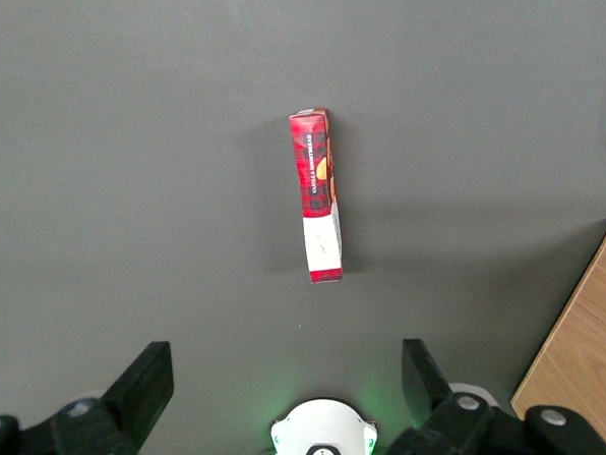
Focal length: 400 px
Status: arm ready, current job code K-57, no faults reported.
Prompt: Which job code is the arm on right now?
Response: The current job code is K-57.

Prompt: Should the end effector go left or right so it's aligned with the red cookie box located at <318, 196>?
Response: Right

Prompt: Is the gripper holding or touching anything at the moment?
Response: No, nothing

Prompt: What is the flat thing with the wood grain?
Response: A wooden board or panel

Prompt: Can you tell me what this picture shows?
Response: A narrow red and white carton lies on a plain grey surface, with dark gripper parts and a white device at the bottom and a wooden panel at the lower right.

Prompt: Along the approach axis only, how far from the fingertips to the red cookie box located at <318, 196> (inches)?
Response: 13 inches

